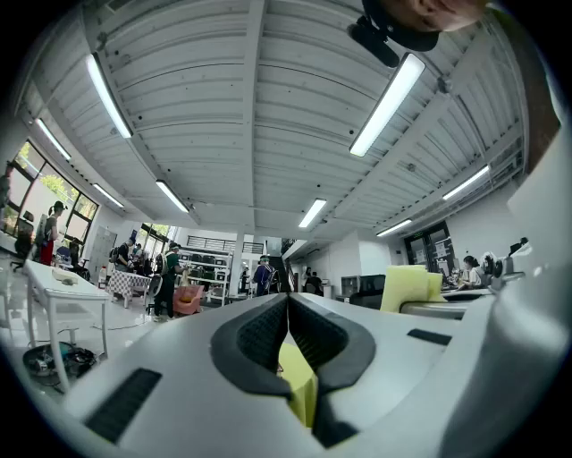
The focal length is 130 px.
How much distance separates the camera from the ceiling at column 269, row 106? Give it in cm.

It's roughly 118.6 centimetres from the lens.

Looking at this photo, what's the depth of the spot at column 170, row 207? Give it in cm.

Estimated at 311.1 centimetres.

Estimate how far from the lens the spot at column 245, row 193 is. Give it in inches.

That's 106.6 inches.

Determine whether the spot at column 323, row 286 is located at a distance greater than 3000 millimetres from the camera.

yes

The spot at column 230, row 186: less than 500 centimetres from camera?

yes

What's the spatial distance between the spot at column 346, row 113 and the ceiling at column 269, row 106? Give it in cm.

The distance is about 86.9 centimetres.

